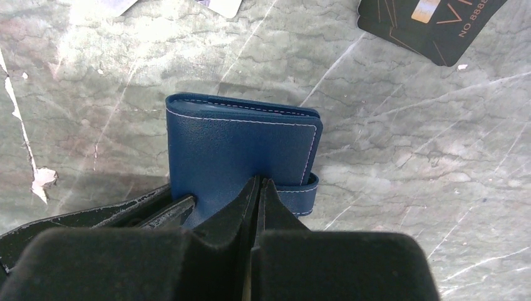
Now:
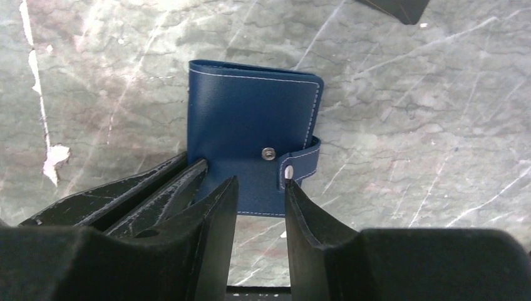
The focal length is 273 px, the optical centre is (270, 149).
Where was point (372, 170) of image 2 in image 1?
[381, 213]
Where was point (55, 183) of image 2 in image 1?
[45, 201]
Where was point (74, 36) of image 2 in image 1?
[50, 64]
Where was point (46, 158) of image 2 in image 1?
[34, 179]
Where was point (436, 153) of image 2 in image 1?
[459, 202]
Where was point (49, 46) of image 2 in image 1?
[24, 73]
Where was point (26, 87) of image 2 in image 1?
[6, 113]
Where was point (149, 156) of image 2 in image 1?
[137, 184]
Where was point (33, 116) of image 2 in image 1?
[16, 140]
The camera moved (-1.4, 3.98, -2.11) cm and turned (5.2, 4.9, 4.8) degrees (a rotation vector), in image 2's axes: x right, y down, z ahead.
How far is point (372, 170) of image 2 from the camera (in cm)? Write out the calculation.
Match in image 1: (381, 213)
Lens distortion: small
Without the rotation = (381, 213) rotated by (-5.2, -4.9, -4.8) degrees = (363, 229)
Parallax in y = 229 - 170 = 59 px
Pixels from centre = 229 - 149 = 80 px
Depth = (focal length · move down - pixels from centre · move ahead) / parallax = (273 · 3.98 - 80 · (-2.11)) / 59 = (1086.54 - (-168.8)) / 59 = 1255.34 / 59 = 21.3 cm
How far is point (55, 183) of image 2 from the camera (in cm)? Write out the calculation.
Match in image 1: (45, 201)
Lens distortion: small
Without the rotation = (45, 201) rotated by (-5.2, -4.9, -4.8) degrees = (3, 254)
Parallax in y = 254 - 183 = 71 px
Pixels from centre = 254 - 149 = 105 px
Depth = (focal length · move down - pixels from centre · move ahead) / parallax = (273 · 3.98 - 105 · (-2.11)) / 71 = (1086.54 - (-221.55)) / 71 = 1308.09 / 71 = 18.4 cm
